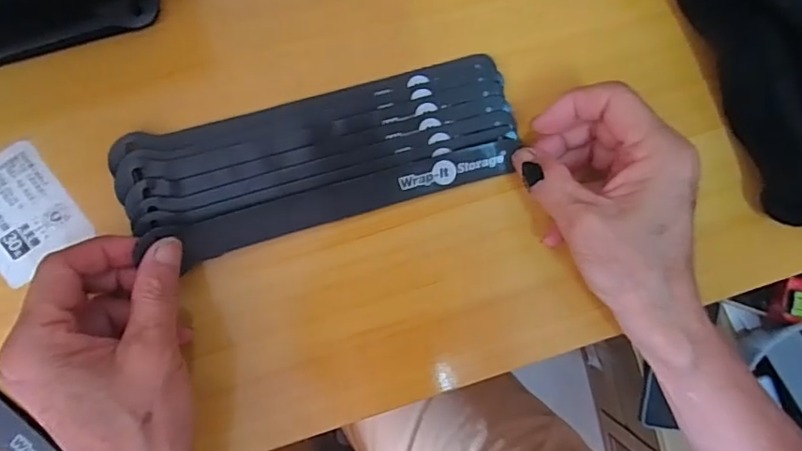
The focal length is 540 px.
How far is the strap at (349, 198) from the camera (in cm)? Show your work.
Opposite edges: (135, 259), (511, 161)
Physical size ≈ 20.2 cm
Size in pixels = √((511 - 135)² + (259 - 161)²) = 389 px
Depth = focal length · physical size / size in pixels = 540 · 20.2 / 389 = 28.0 cm
